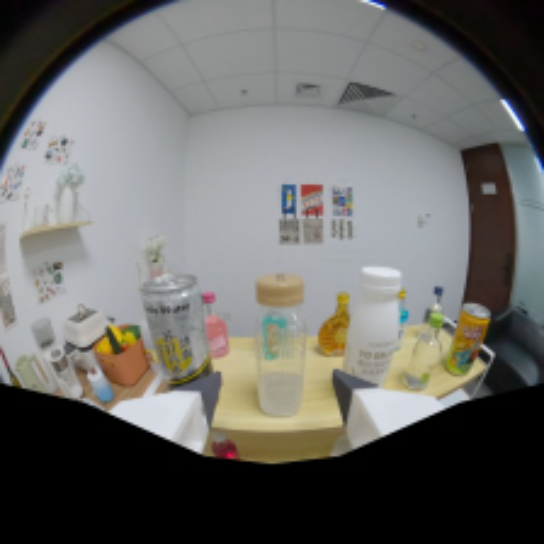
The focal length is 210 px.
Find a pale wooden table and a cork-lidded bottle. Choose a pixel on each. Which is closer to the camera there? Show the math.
Pale wooden table: at (244, 365), depth ≈ 27.8 cm
Cork-lidded bottle: at (280, 343), depth ≈ 16.3 cm
Compare the depths: 16.3 < 27.8
Answer: cork-lidded bottle
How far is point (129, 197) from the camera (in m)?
1.056
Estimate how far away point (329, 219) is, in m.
1.918
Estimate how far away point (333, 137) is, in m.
1.735
